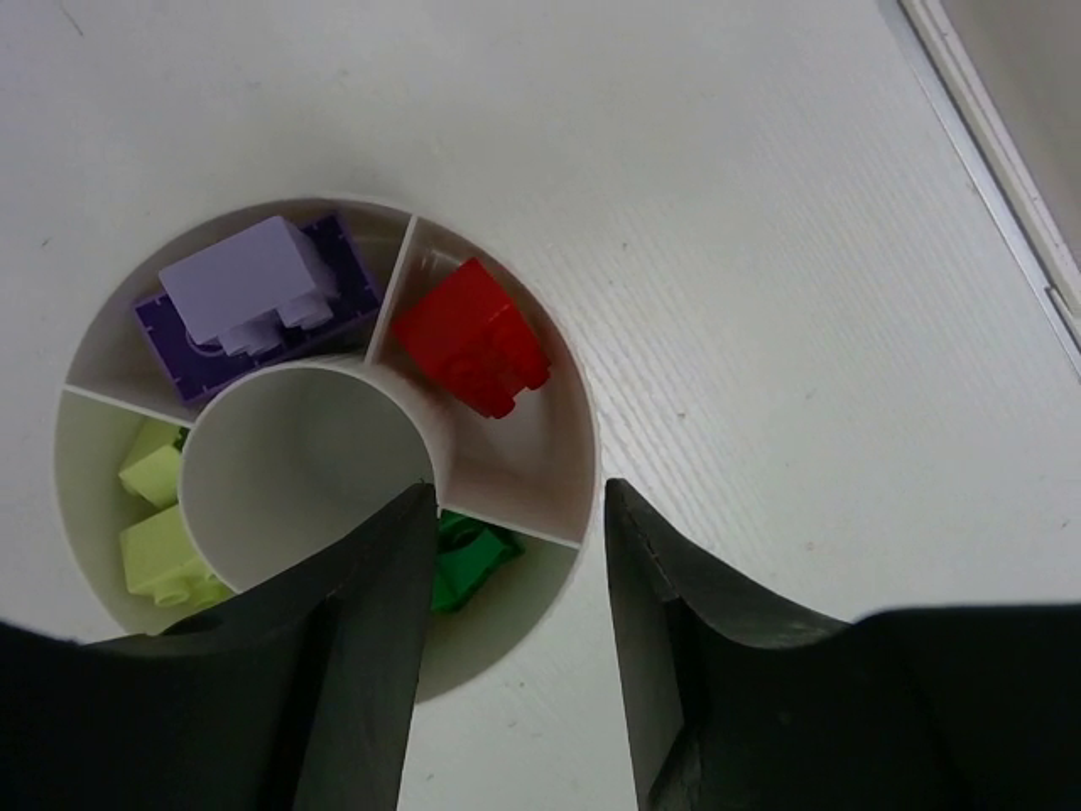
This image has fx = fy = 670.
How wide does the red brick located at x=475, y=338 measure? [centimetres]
3.1 cm

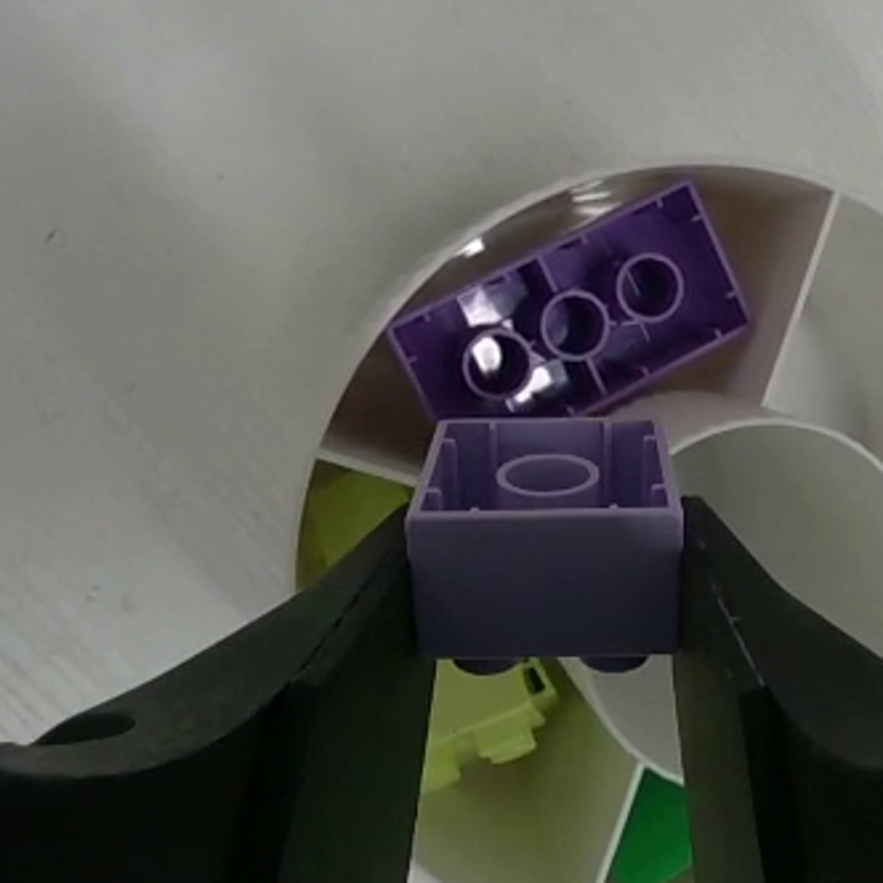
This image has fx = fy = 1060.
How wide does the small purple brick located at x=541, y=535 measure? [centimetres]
3.2 cm

